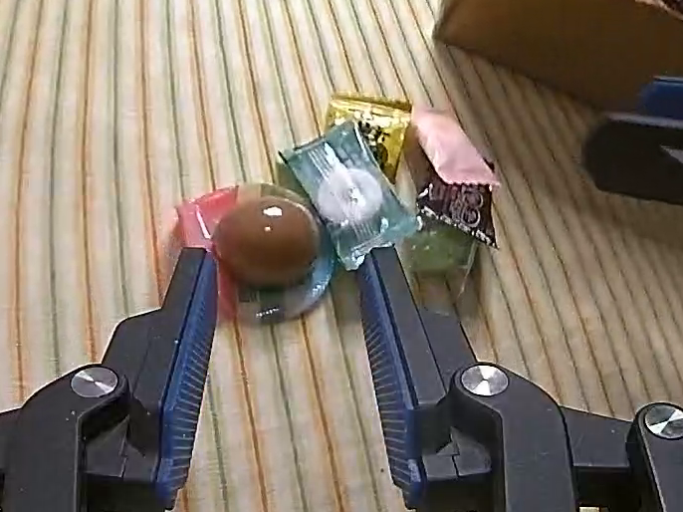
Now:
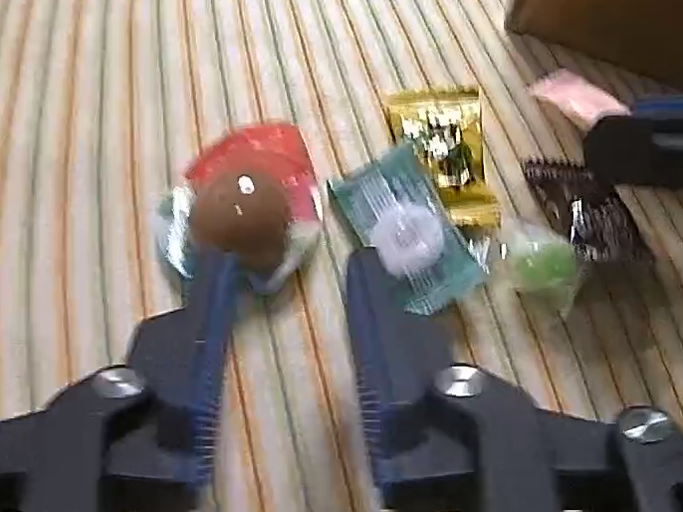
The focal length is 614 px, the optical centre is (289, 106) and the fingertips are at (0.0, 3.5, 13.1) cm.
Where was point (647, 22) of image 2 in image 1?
[564, 45]
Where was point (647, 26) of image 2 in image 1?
[563, 49]
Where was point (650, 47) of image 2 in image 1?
[565, 67]
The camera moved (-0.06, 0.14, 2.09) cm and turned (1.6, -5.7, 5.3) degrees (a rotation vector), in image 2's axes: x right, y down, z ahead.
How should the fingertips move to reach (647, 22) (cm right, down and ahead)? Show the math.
Match in image 1: (564, 45)
Lens distortion: too large to triangulate
Estimated depth ≈ 19.1 cm
Right of the camera ≈ 12.8 cm
Down from the camera ≈ -3.0 cm
Offset = (right, down, depth) - fingertips = (12.8, -3.0, 19.1) - (0.0, 3.5, 13.1) = (12.8, -6.5, 6.0) cm
Between the fingers? no
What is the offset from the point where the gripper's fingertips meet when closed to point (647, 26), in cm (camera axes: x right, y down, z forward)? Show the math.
Match in image 1: (563, 49)
Lens distortion: too large to triangulate
Estimated depth ≈ 19.3 cm
Right of the camera ≈ 13.0 cm
Down from the camera ≈ -2.9 cm
Offset = (right, down, depth) - fingertips = (13.0, -2.9, 19.3) - (0.0, 3.5, 13.1) = (13.0, -6.4, 6.2) cm
Between the fingers? no
